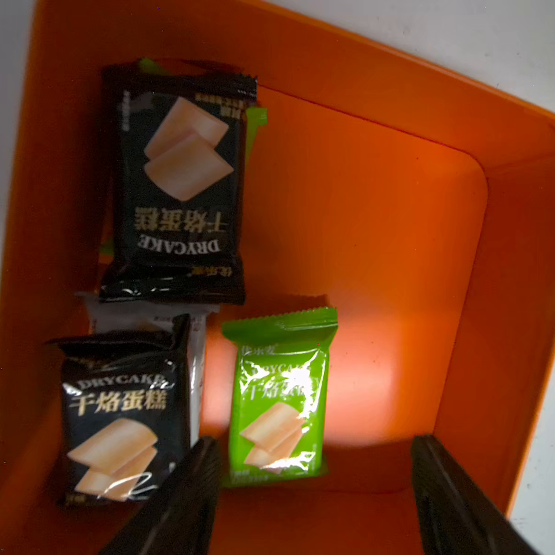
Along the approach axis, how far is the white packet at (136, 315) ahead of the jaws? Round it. 4 centimeters
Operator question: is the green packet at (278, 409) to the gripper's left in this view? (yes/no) Yes
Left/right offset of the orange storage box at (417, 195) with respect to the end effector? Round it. Right: 5 centimeters
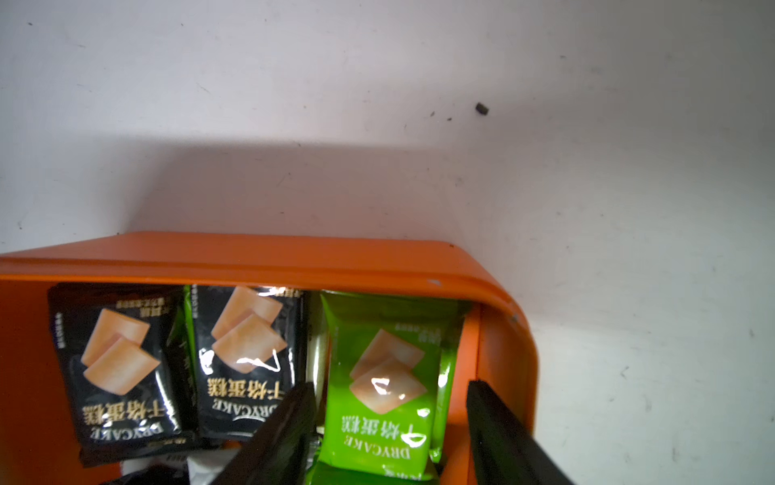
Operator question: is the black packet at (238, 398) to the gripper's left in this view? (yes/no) Yes
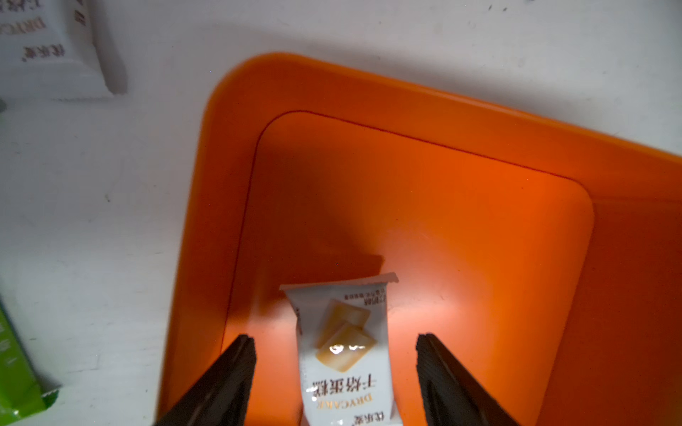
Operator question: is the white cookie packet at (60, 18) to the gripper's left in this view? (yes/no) Yes
